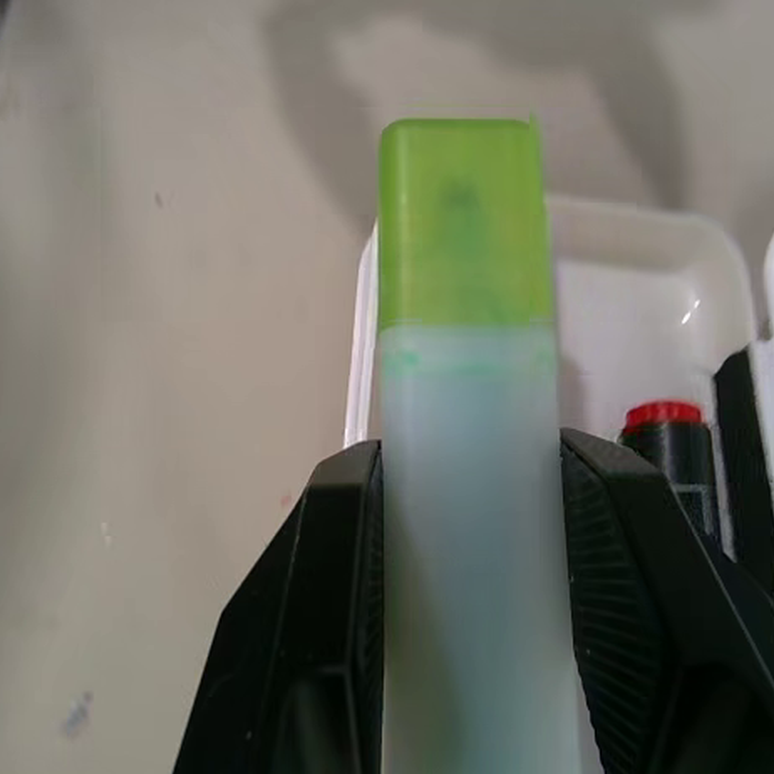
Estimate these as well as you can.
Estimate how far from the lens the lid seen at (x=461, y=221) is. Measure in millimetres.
About 96mm.

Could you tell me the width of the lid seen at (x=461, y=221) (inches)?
About 1.0in.

